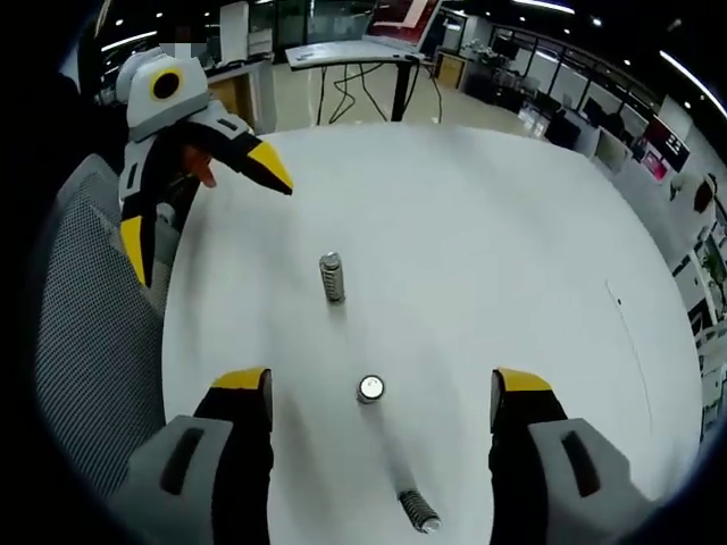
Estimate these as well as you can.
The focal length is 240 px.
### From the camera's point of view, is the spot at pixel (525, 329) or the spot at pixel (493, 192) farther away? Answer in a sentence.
The spot at pixel (493, 192) sits farther back.

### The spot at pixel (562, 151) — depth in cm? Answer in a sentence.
It's 54.7 cm away.

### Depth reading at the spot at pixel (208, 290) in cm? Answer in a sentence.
Its depth is about 20.0 cm.

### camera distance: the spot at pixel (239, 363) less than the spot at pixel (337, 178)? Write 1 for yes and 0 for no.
1

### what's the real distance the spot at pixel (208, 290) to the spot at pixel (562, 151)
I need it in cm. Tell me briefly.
Best guess: 97.3 cm.

